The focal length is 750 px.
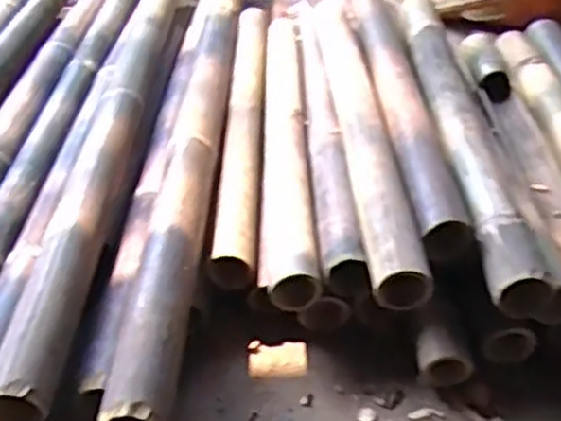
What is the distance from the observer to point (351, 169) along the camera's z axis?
0.867 m

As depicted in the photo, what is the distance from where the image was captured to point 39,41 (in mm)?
1410

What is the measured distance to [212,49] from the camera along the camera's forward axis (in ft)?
3.870

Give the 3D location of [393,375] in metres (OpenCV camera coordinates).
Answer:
(0.115, 0.169, 0.785)

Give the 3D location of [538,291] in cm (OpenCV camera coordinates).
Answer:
(24.2, 7.6, 72.3)

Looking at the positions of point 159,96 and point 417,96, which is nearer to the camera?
point 417,96

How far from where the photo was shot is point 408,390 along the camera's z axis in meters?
0.775

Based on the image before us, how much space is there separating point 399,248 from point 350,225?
9.5 cm

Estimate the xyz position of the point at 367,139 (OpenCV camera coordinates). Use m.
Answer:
(0.103, -0.085, 0.895)

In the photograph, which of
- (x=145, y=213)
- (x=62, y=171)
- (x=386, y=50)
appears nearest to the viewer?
(x=145, y=213)

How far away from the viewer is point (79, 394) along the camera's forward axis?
68.6cm

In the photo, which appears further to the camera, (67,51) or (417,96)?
(67,51)

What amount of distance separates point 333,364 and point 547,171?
0.369 m

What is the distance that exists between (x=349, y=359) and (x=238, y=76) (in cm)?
51.0

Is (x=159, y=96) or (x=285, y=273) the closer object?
(x=285, y=273)

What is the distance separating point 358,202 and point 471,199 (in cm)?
11.8

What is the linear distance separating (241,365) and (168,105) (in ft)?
1.481

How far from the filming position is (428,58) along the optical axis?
1060mm

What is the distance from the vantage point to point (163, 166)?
0.933 meters

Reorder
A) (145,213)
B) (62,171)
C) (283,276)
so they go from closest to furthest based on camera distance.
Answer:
(283,276) → (145,213) → (62,171)

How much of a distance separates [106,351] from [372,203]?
31.0cm

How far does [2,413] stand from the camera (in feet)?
2.126

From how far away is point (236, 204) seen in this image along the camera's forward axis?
0.900 m
